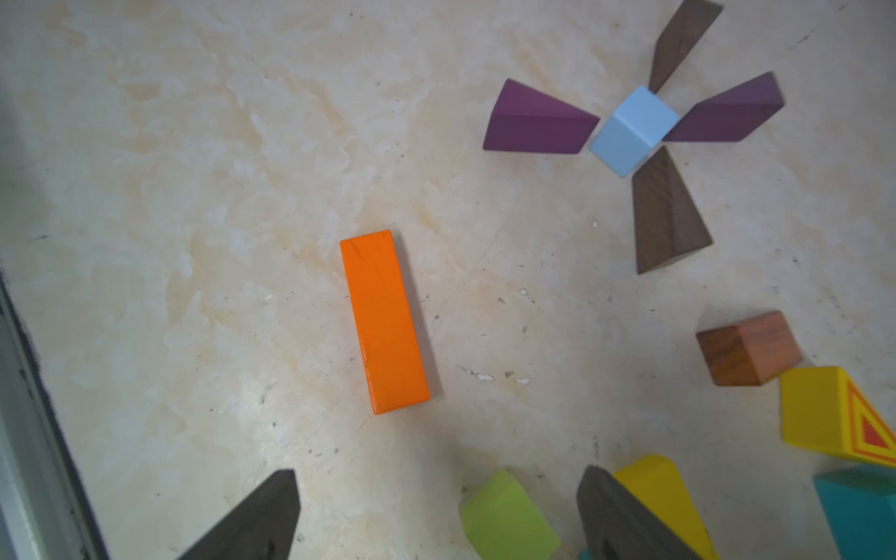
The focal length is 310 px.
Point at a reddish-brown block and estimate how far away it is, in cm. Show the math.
Location: (751, 351)
Edge pixels: (707, 365), (794, 340)
Span in pixels = sqrt((794 - 707)^2 + (365 - 340)^2) = 91 px
True span: about 4.9 cm
Depth = focal length * true span / span in pixels = 310 * 4.9 / 91 = 16.7 cm
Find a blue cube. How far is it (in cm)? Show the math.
Location: (642, 119)
Edge pixels: (613, 114), (652, 148)
Span in pixels = sqrt((652 - 613)^2 + (148 - 114)^2) = 52 px
True span: about 2.9 cm
Depth = focal length * true span / span in pixels = 310 * 2.9 / 52 = 17.3 cm
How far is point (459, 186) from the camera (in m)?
0.199
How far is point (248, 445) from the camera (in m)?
0.158
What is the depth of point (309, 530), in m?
0.151
